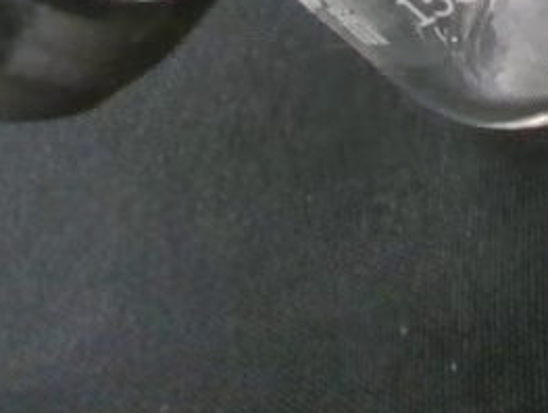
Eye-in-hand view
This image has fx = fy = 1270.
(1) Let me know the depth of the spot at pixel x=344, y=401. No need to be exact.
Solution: about 0.15 m
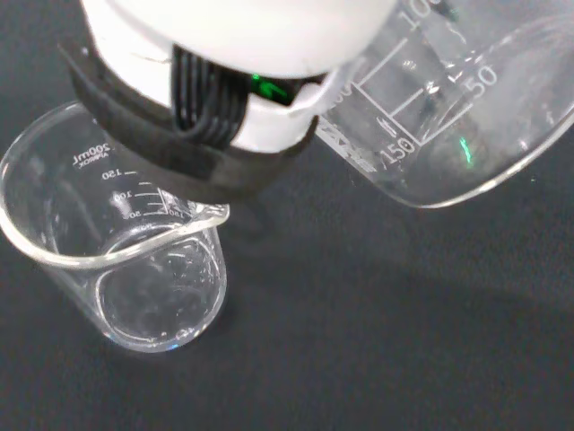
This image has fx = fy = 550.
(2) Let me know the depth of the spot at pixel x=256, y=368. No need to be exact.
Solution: about 0.25 m
